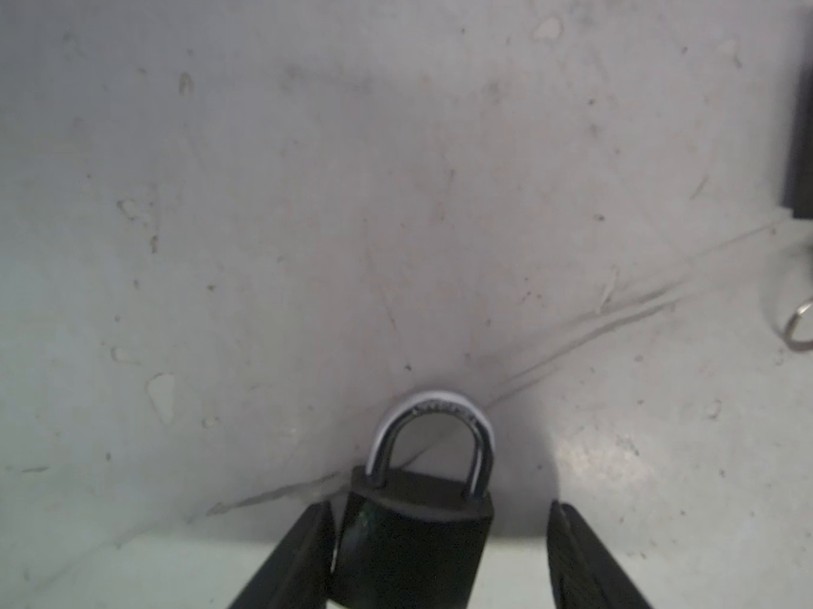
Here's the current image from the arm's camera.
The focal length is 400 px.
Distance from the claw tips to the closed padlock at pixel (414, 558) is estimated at 12 millimetres.
